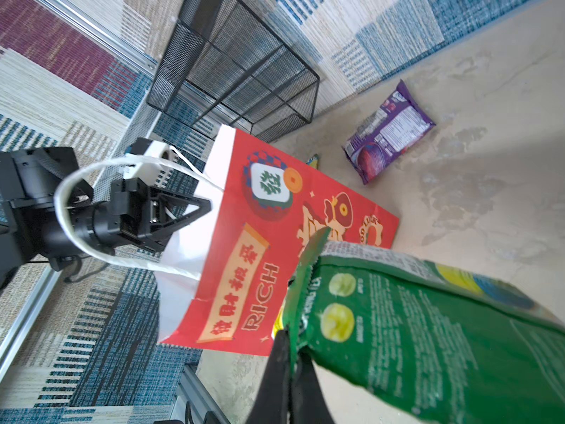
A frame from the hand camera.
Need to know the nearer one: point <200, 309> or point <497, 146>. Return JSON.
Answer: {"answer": "point <200, 309>"}
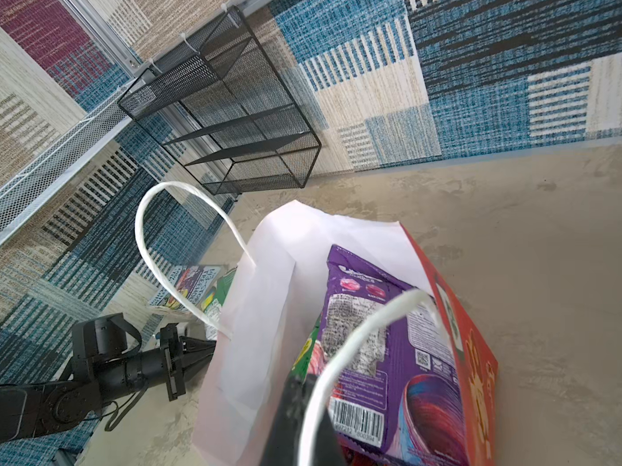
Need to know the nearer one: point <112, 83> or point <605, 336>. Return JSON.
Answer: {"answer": "point <605, 336>"}
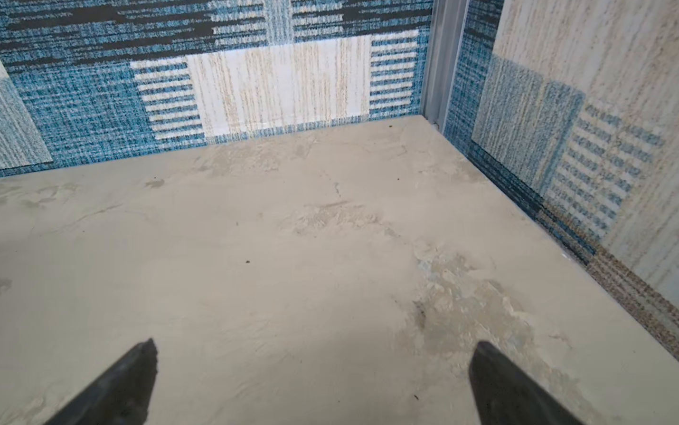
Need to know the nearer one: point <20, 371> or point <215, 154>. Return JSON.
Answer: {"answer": "point <20, 371>"}
